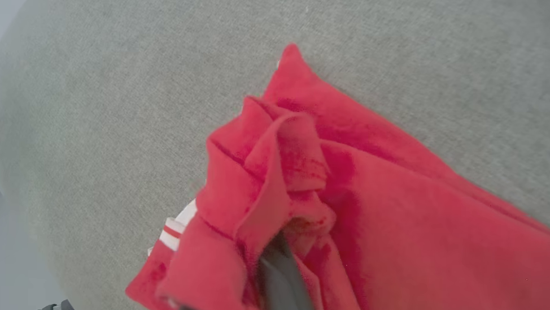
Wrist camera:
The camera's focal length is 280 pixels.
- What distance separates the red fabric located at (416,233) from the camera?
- Roughly 5.2 inches from the viewpoint.
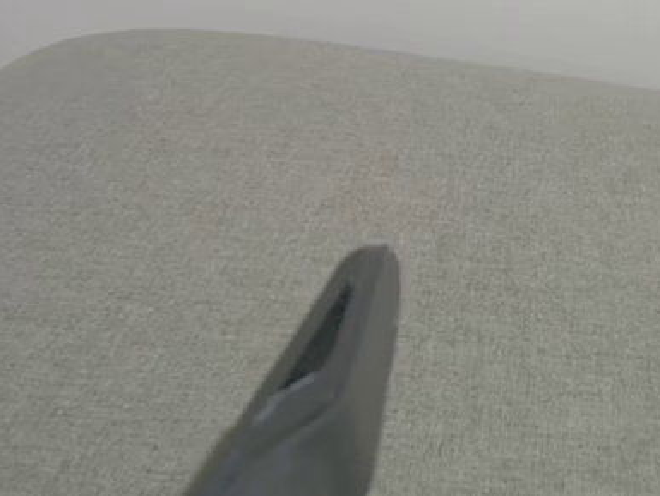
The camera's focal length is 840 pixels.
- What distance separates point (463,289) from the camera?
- Roughly 12.2 inches from the viewpoint.
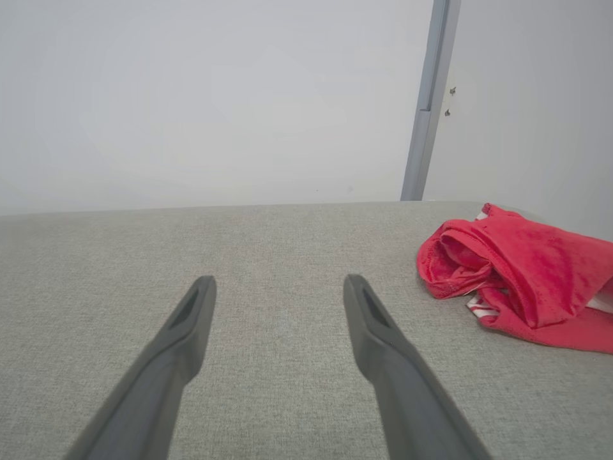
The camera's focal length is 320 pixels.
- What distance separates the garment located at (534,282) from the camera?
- Roughly 9.8 inches from the viewpoint.
